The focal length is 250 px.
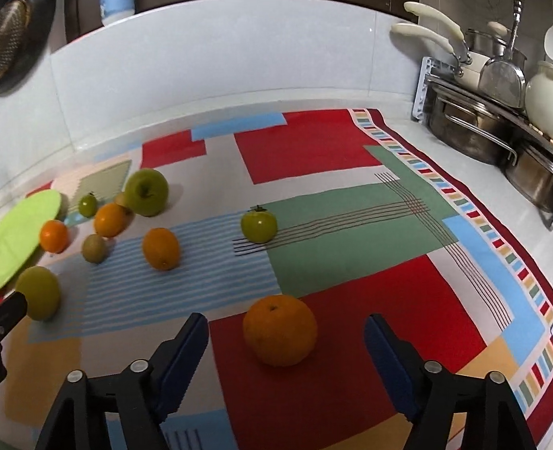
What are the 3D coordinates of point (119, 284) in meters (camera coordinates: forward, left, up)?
(0.174, 0.133, -0.047)

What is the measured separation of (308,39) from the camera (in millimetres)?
342

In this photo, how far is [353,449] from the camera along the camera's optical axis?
0.088m

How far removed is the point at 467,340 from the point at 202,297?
20.2 cm

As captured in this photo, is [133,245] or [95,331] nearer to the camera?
[95,331]

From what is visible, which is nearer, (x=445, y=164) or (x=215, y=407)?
(x=215, y=407)

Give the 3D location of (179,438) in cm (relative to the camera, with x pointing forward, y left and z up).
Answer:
(9.3, 5.8, -11.9)

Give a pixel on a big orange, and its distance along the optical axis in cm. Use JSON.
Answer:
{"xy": [280, 331], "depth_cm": 11.7}

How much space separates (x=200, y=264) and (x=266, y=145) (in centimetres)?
21.4

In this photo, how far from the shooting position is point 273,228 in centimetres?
19.6

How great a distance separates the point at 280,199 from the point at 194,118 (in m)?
0.243

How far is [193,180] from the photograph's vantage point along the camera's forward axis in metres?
0.284

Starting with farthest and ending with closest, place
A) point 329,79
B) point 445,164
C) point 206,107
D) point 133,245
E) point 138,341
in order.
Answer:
point 329,79
point 206,107
point 445,164
point 133,245
point 138,341

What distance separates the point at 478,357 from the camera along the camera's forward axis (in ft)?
0.378

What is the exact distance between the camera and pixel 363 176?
28.2 centimetres

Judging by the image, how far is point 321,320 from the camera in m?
0.152

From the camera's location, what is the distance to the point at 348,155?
0.320 meters

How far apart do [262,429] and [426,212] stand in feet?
0.821
